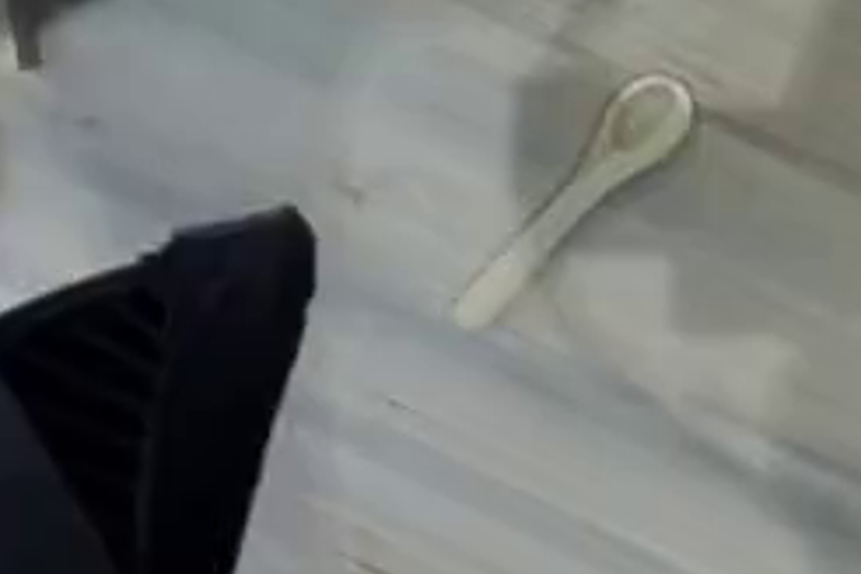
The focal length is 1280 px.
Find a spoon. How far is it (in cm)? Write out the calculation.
Pixel: (642, 131)
Opposite edges: (452, 315), (682, 85)
Size in pixels = sqrt((682 - 452)^2 + (315 - 85)^2) = 325 px
True size ≈ 11.2 cm
Depth = focal length * true size / size in pixels = 1280 * 11.2 / 325 = 44.1 cm
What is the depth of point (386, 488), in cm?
45.4
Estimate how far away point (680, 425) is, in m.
0.440
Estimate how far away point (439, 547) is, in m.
0.456
